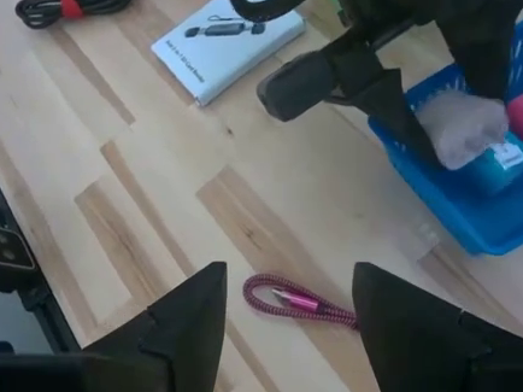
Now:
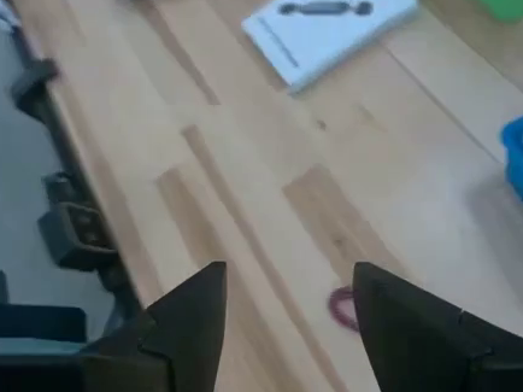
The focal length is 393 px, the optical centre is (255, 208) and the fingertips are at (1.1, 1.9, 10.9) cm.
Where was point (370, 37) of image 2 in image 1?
[266, 53]
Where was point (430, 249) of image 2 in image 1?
[330, 231]
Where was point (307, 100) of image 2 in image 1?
[215, 111]
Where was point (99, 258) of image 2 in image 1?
[18, 276]
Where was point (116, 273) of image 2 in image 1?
[37, 291]
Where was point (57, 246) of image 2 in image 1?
out of view
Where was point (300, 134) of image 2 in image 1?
[210, 141]
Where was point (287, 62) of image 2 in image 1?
[193, 78]
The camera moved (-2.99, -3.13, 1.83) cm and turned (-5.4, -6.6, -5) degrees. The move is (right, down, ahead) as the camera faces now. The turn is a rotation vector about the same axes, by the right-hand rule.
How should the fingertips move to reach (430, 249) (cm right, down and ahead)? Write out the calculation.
Same point in image 1: (330, 231)
Lens distortion: small
Without the rotation = (330, 231) rotated by (5.4, 6.6, 5) degrees = (377, 203)
Shift in x = 377 - 430 = -53 px
Pixels from centre = 377 - 255 = 122 px
Depth = (focal length · move right - pixels from centre · move ahead) / shift = (393 · (-2.99) - 122 · 1.83) / (-53) = (-1175.07 - 223.26) / (-53) = -1398.33 / (-53) = 26.4 cm
Right of the camera = (x - centre x) · depth / focal length = (430 - 255) · 26.4 / 393 = 11.8 cm
Down from the camera = (y - centre y) · depth / focal length = (249 - 208) · 26.4 / 393 = 2.8 cm
Offset = (right, down, depth) - fingertips = (11.8, 2.8, 26.4) - (1.1, 1.9, 10.9) = (10.7, 0.9, 15.5) cm
Between the fingers? no
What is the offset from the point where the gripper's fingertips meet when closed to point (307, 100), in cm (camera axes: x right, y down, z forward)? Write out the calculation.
Same point in image 1: (215, 111)
Lens distortion: small
Without the rotation = (215, 111) rotated by (5.4, 6.6, 5) degrees = (270, 70)
Shift in x = 270 - 307 = -37 px
Pixels from centre = 270 - 255 = 15 px
Depth = (focal length · move right - pixels from centre · move ahead) / shift = (393 · (-2.99) - 15 · 1.83) / (-37) = (-1175.07 - 27.45) / (-37) = -1202.52 / (-37) = 32.5 cm
Right of the camera = (x - centre x) · depth / focal length = (307 - 255) · 32.5 / 393 = 4.3 cm
Down from the camera = (y - centre y) · depth / focal length = (100 - 208) · 32.5 / 393 = -8.9 cm
Offset = (right, down, depth) - fingertips = (4.3, -8.9, 32.5) - (1.1, 1.9, 10.9) = (3.2, -10.8, 21.6) cm
Between the fingers? no
